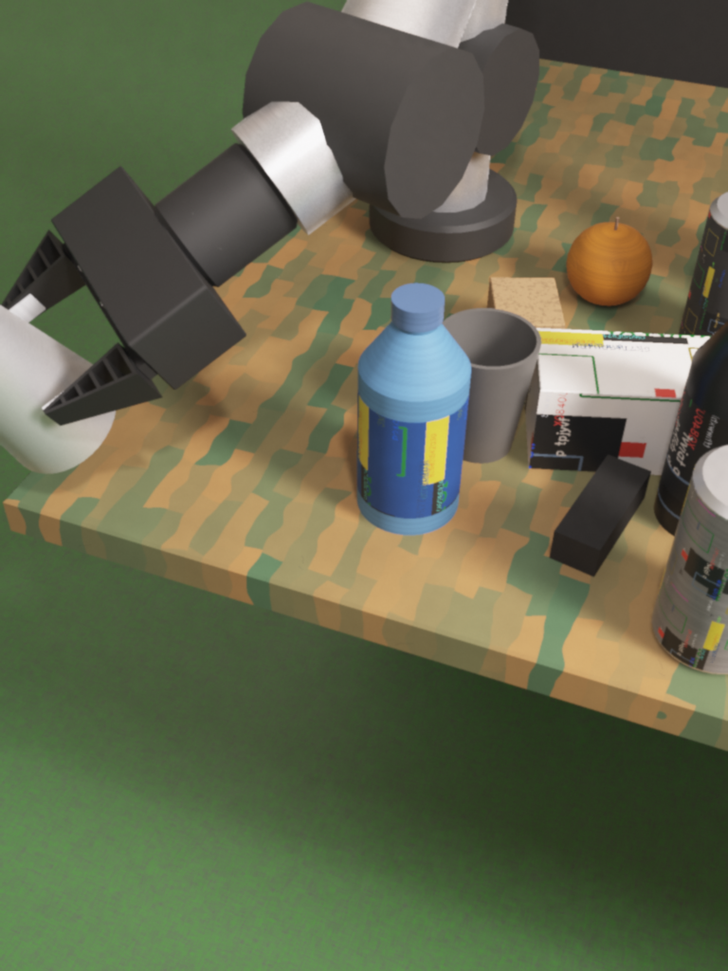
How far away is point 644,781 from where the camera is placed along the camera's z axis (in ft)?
4.84

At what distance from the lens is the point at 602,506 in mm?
691

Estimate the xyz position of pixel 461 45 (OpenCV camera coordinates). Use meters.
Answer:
(0.073, -0.332, 0.837)

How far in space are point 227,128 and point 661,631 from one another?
8.232ft

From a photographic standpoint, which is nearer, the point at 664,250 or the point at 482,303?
the point at 482,303

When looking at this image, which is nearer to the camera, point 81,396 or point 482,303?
point 81,396

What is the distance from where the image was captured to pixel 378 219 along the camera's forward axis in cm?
94.6

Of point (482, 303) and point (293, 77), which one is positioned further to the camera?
point (482, 303)

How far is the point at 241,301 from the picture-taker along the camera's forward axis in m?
0.90

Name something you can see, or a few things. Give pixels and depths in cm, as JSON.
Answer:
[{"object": "block", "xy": [599, 515], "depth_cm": 68.6}, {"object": "cup", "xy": [498, 384], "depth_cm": 69.9}]

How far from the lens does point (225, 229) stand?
63.2cm

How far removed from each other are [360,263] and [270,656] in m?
0.82

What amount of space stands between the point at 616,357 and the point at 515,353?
0.07 meters

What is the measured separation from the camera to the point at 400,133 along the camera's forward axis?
60.1 cm

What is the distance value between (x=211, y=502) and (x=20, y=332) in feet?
0.55

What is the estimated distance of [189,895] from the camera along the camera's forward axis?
53.32 inches

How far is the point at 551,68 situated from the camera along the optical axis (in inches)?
48.71

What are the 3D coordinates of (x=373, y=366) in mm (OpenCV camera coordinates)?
(5, -69, 640)
